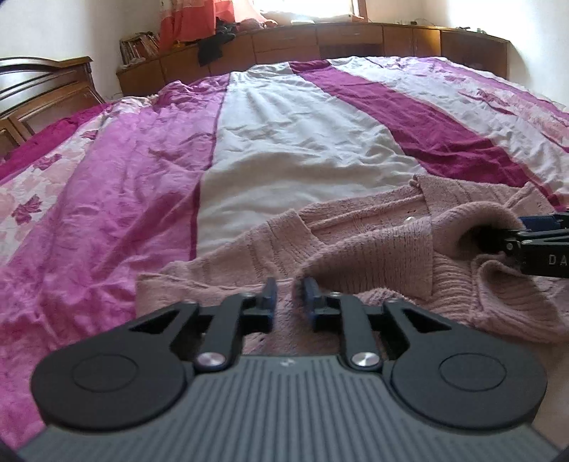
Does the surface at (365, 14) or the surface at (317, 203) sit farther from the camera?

The surface at (365, 14) sits farther back.

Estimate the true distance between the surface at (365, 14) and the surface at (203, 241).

Roughly 2854 mm.

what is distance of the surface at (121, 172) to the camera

428 mm or so.

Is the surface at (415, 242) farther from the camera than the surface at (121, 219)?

No.

